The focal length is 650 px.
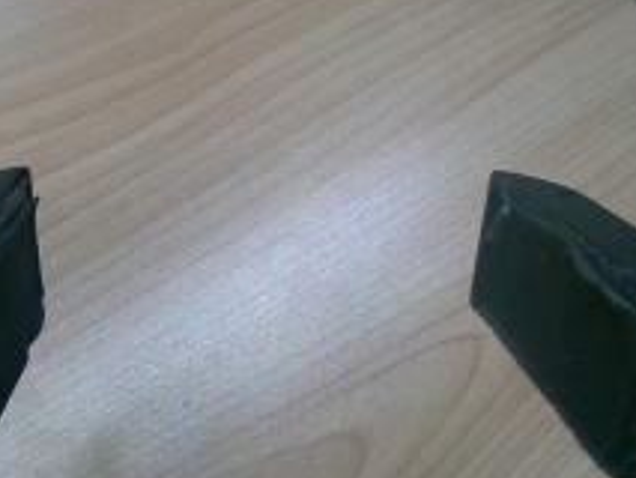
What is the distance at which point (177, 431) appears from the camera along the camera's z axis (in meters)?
0.136

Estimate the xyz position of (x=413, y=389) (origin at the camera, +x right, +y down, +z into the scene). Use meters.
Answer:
(0.021, 0.034, 0.152)

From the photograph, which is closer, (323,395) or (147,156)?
(323,395)

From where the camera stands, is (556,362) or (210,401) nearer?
(556,362)

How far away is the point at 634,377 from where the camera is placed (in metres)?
0.081

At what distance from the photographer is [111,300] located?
0.149m

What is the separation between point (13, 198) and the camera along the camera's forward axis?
9.2cm

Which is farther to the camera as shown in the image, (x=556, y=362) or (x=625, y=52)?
(x=625, y=52)

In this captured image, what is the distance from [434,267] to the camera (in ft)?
0.561

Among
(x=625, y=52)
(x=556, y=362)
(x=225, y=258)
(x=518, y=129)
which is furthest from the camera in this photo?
(x=625, y=52)

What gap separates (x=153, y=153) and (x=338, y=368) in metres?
0.076

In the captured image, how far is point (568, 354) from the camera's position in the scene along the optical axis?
0.092m

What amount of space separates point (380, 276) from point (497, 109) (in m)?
0.075

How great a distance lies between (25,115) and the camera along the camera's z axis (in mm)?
173

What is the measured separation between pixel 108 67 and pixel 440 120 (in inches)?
3.99

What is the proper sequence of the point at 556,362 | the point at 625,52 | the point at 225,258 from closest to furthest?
the point at 556,362 → the point at 225,258 → the point at 625,52

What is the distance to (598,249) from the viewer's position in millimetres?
87

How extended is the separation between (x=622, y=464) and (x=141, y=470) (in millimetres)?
88

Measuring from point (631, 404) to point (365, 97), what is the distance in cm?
13.6

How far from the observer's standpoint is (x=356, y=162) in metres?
0.186

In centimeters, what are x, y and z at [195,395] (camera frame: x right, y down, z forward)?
(-2.7, 3.4, 14.1)

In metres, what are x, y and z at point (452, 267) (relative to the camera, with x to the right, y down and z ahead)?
(0.033, 0.007, 0.172)

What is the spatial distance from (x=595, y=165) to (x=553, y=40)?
0.182 ft
